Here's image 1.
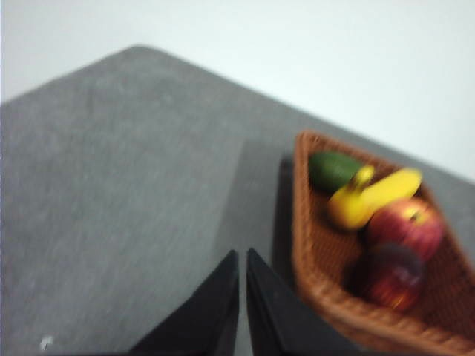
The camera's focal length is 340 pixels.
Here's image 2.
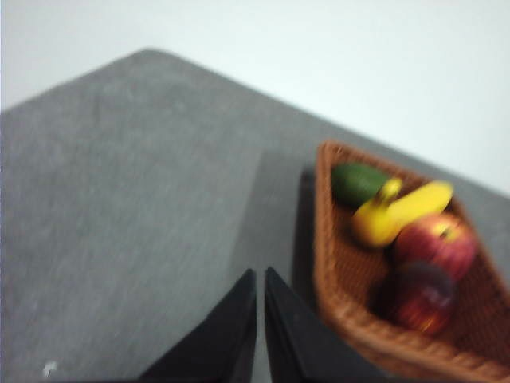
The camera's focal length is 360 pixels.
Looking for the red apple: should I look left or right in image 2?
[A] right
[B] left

[A]

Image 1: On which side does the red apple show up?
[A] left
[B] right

[B]

